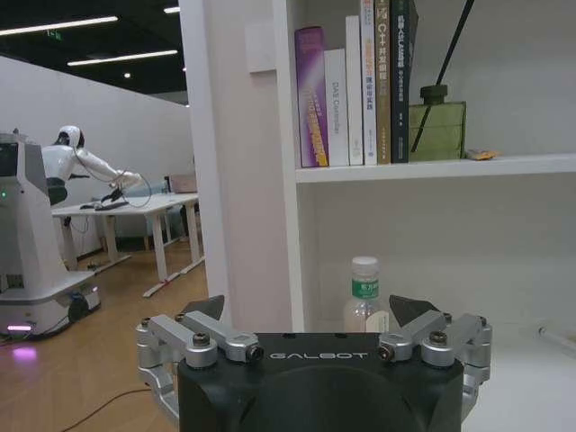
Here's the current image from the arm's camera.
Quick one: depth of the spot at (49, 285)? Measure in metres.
2.364 metres
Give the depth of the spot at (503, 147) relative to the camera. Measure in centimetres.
66.5 centimetres
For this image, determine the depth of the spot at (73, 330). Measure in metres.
2.441 metres
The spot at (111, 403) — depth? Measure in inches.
66.5 inches
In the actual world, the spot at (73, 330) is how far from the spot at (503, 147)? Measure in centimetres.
275.9 centimetres
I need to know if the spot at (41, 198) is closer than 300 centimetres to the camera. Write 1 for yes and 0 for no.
1
